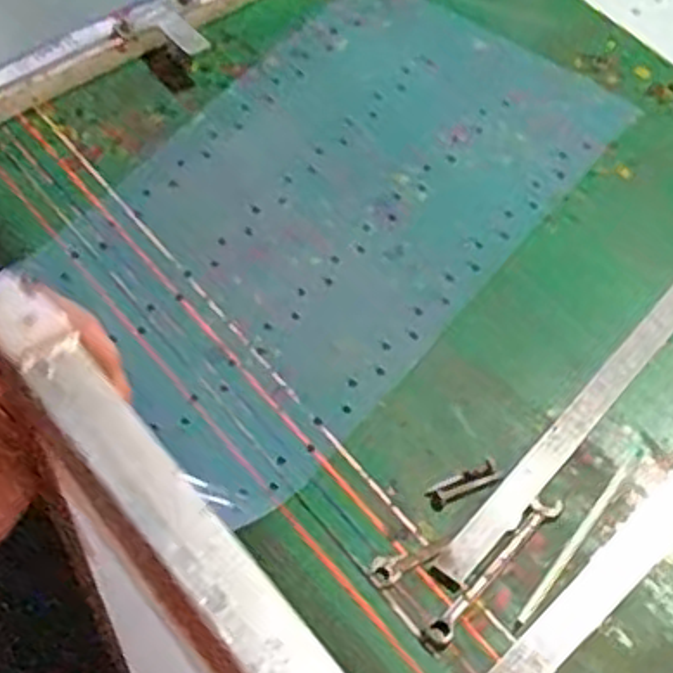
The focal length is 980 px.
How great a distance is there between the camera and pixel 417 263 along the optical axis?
818 mm

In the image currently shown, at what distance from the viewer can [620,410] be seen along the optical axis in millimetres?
734

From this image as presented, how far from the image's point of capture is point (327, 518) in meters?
0.687

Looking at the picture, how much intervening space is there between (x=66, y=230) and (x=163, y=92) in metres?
0.175

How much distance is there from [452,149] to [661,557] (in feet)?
1.332

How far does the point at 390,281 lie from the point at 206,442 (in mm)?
207

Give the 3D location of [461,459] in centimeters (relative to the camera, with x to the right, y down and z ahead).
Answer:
(9.1, 9.0, 71.2)

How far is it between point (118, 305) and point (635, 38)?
0.544 metres

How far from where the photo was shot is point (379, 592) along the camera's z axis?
0.652 metres

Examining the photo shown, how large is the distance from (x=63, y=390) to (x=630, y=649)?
1.440 feet

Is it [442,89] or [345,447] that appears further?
[442,89]

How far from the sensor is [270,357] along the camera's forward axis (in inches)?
30.57

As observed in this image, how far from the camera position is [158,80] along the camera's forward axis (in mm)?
932

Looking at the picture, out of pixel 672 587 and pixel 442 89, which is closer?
pixel 672 587

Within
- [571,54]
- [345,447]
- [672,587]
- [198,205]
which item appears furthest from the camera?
[571,54]

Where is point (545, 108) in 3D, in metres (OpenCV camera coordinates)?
(0.186, -0.198, 0.906)

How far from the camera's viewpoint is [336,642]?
0.625 meters

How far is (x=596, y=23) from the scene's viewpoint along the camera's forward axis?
3.184 feet

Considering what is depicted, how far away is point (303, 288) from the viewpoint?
0.808 metres

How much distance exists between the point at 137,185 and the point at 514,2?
0.408 meters

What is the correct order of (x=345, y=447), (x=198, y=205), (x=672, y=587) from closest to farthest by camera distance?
(x=672, y=587), (x=345, y=447), (x=198, y=205)

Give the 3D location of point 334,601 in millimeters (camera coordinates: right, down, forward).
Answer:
(-1, 174, 630)
